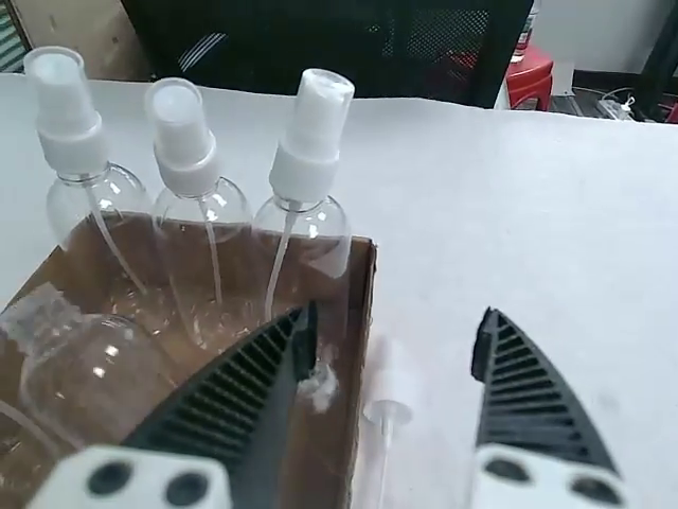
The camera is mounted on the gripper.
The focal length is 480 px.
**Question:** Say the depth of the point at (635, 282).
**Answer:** 30 centimetres

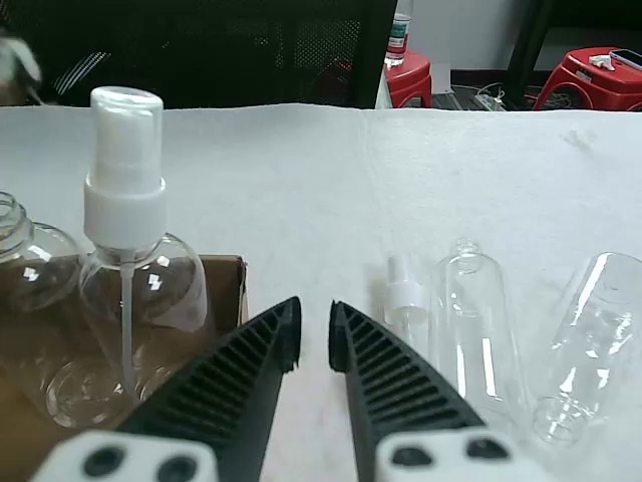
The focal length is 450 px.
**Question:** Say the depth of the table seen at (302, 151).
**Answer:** 37 centimetres

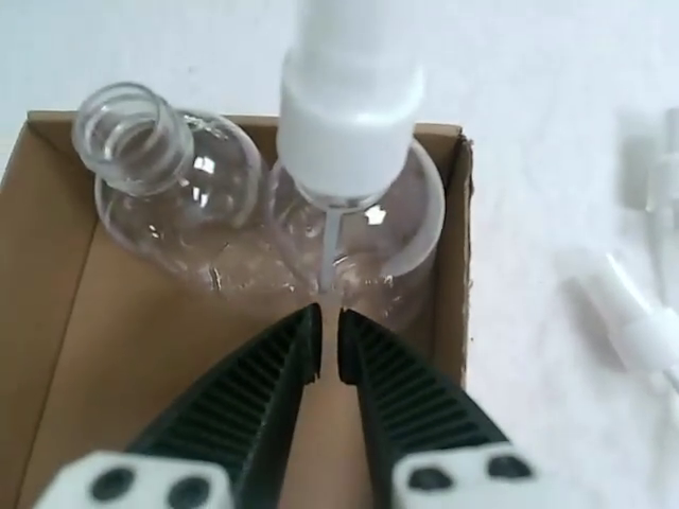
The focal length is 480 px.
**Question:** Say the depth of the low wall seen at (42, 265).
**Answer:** 18 centimetres

